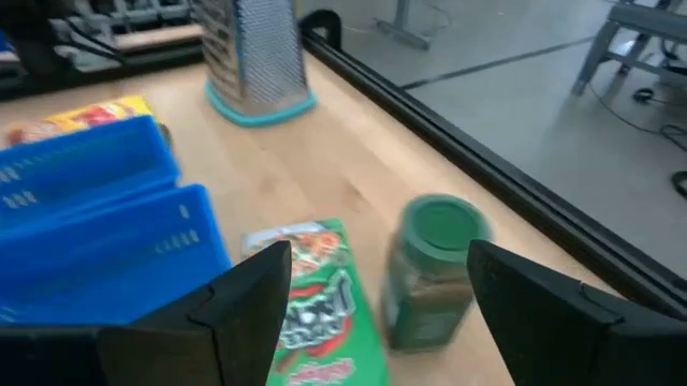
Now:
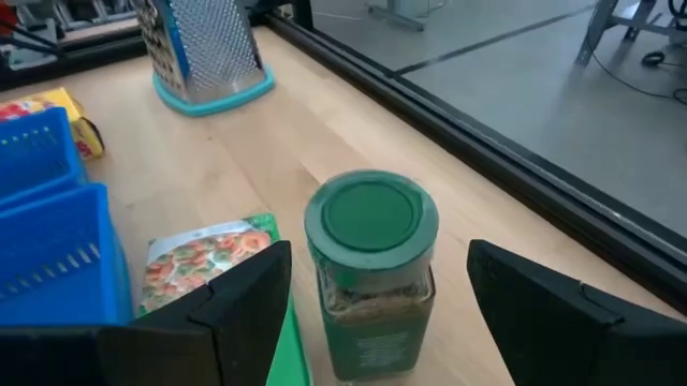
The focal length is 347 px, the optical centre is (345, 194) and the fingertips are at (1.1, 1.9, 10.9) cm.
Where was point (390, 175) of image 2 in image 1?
[456, 199]
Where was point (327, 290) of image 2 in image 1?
[409, 275]
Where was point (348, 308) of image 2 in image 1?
[422, 289]
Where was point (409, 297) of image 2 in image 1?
[464, 285]
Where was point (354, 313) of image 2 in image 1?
[425, 293]
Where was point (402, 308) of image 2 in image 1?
[458, 292]
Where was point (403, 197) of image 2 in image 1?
[467, 215]
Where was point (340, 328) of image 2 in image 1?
[412, 305]
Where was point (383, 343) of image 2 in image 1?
[436, 320]
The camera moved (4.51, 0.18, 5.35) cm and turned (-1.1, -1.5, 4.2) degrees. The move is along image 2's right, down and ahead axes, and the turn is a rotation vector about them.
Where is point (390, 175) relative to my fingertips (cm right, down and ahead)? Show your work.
Match in image 1: (456, 199)
Lens distortion: small
Without the rotation = (456, 199) rotated by (1.1, 1.5, -4.2) degrees = (466, 184)
Disparity in x = 466 - 390 = 76 px
Pixels from centre = 466 - 345 = 121 px
Depth = (focal length * move right - pixels from centre * move ahead) / disparity = (347 * 4.51 - 121 * 5.35) / 76 = (1564.97 - 647.35) / 76 = 917.62 / 76 = 12.1 cm
Right of the camera = (x - centre x) * depth / focal length = (390 - 345) * 12.1 / 347 = 1.6 cm
Down from the camera = (y - centre y) * depth / focal length = (175 - 194) * 12.1 / 347 = -0.7 cm
Offset = (right, down, depth) - fingertips = (1.6, -0.7, 12.1) - (1.1, 1.9, 10.9) = (0.5, -2.6, 1.2) cm
Is that point where the fingertips would close? no
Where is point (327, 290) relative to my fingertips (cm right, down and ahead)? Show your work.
Match in image 1: (409, 275)
Lens distortion: small
Without the rotation = (409, 275) rotated by (1.1, 1.5, -4.2) degrees = (424, 263)
Disparity in x = 424 - 327 = 97 px
Pixels from centre = 424 - 345 = 79 px
Depth = (focal length * move right - pixels from centre * move ahead) / disparity = (347 * 4.51 - 79 * 5.35) / 97 = (1564.97 - 422.65) / 97 = 1142.32 / 97 = 11.8 cm
Right of the camera = (x - centre x) * depth / focal length = (327 - 345) * 11.8 / 347 = -0.6 cm
Down from the camera = (y - centre y) * depth / focal length = (290 - 194) * 11.8 / 347 = 3.3 cm
Offset = (right, down, depth) - fingertips = (-0.6, 3.3, 11.8) - (1.1, 1.9, 10.9) = (-1.7, 1.4, 0.9) cm
Is that point where the fingertips would close? maybe
